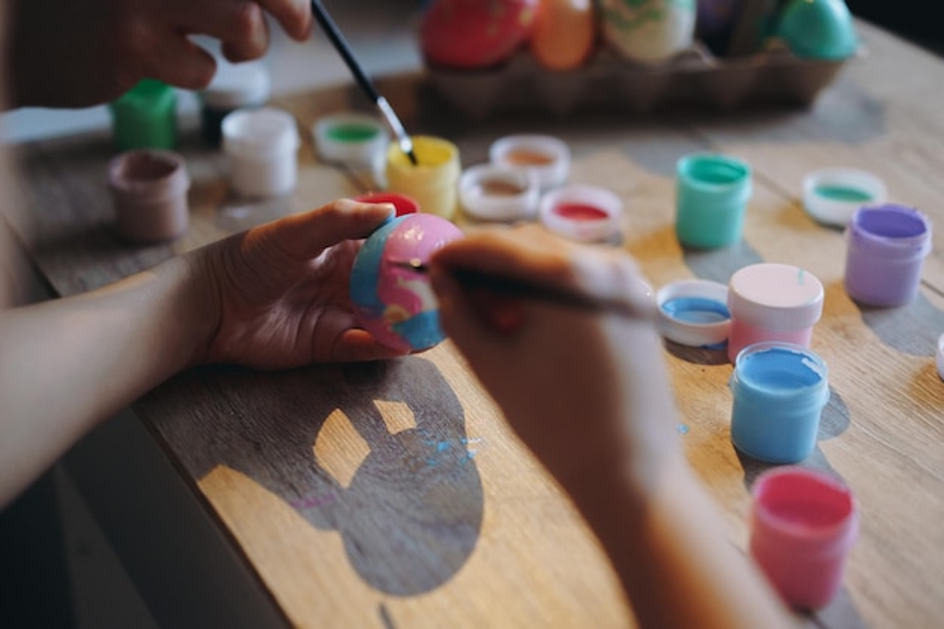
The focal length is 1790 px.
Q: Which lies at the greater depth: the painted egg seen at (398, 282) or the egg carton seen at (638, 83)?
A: The farther one is the egg carton.
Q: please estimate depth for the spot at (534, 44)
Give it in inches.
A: I'd say 37.4 in.
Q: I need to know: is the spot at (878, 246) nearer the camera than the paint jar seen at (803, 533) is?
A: nope
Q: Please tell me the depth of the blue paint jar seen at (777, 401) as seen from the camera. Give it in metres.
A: The depth is 0.692 m.
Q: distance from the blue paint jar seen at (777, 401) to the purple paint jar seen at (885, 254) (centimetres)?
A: It comes to 13.2 cm.
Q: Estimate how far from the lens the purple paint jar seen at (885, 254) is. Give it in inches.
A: 31.1 in from the camera.
